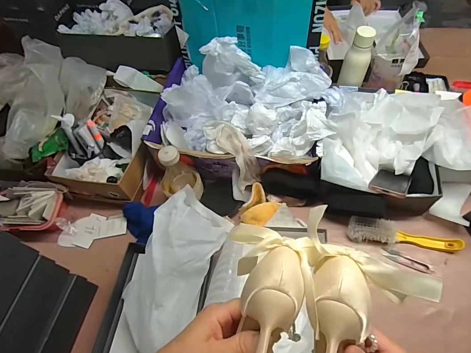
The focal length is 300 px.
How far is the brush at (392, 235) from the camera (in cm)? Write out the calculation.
Edges: (347, 228), (464, 241)
Physical size across the view ≈ 25.9 cm
Size in pixels = √((464 - 347)² + (241 - 228)²) = 118 px
Depth = focal length · physical size / size in pixels = 300 · 25.9 / 118 = 65.8 cm
